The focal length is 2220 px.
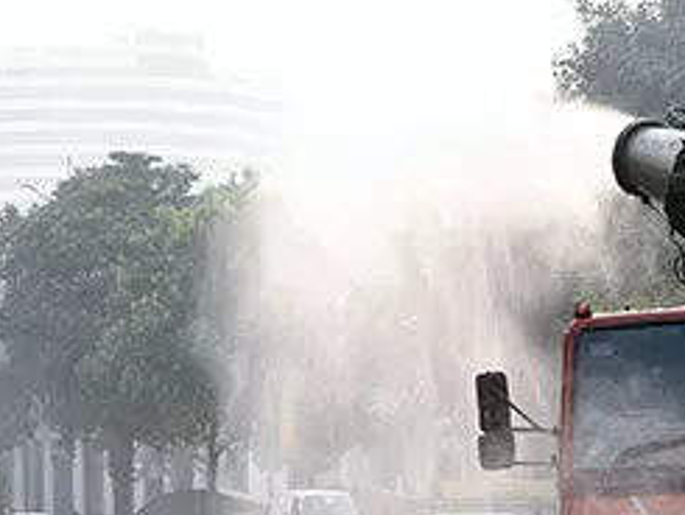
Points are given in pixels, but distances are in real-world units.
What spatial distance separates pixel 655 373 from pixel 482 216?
33.8 meters

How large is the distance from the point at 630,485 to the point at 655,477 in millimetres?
133

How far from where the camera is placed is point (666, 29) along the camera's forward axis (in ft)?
165

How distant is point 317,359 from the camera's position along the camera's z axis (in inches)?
2508

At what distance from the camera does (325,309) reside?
6164 cm

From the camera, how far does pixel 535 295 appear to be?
44341 millimetres

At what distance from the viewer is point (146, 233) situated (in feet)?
235

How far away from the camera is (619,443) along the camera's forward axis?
11485mm

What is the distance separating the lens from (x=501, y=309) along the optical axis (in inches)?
1772

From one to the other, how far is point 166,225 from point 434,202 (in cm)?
2612

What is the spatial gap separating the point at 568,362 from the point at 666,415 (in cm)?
67

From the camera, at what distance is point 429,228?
155 ft

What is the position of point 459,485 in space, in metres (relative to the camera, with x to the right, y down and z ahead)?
(2.93, 5.67, 55.35)

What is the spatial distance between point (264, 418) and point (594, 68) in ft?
67.1

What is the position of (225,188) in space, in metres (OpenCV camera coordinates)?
(-3.84, -2.23, 72.84)

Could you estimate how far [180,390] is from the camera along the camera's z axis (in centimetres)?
6985

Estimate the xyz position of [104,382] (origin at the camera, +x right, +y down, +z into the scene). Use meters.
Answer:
(-7.78, 4.06, 72.50)

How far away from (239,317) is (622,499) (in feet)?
182
